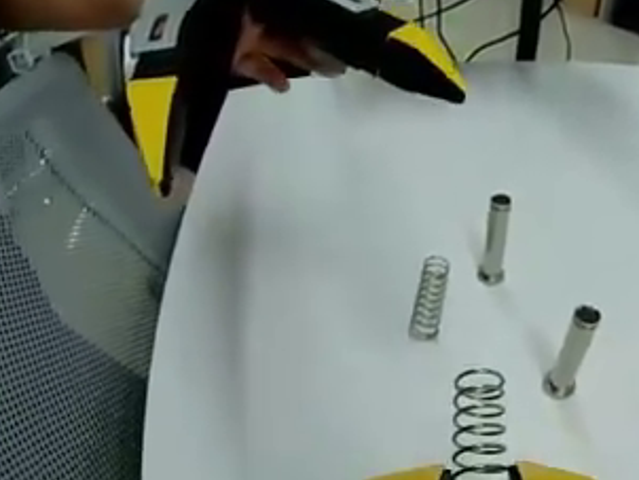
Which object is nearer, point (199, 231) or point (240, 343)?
point (240, 343)

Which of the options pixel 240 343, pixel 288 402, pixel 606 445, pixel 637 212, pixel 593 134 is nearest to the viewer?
pixel 606 445

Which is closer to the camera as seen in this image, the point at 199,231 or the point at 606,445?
the point at 606,445

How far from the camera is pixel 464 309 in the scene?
240mm

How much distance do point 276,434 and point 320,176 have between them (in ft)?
0.741

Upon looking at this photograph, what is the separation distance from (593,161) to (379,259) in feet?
0.743

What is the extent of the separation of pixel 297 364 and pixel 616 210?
0.847 feet

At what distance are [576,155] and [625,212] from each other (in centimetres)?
9.1

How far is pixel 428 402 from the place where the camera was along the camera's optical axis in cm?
19.9

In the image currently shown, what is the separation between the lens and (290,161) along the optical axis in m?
0.401

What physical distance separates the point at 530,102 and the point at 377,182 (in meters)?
0.237

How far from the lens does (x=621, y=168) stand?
0.330 meters

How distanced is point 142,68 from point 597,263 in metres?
0.282

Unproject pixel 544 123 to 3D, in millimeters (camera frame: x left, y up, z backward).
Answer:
(-223, 125, -408)

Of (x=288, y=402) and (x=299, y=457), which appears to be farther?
(x=288, y=402)

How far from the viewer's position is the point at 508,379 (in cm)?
20.0

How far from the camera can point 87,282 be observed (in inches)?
10.44

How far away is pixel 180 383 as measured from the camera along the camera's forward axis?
23.5cm

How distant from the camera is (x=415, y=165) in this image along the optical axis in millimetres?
367

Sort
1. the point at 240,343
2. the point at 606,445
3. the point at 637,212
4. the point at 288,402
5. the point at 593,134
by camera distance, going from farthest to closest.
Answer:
the point at 593,134, the point at 637,212, the point at 240,343, the point at 288,402, the point at 606,445

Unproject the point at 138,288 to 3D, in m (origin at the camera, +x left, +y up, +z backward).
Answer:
(0.131, -0.031, -0.301)

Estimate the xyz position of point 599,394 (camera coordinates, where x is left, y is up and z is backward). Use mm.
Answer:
(-134, -77, -179)

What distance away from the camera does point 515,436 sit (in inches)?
6.89
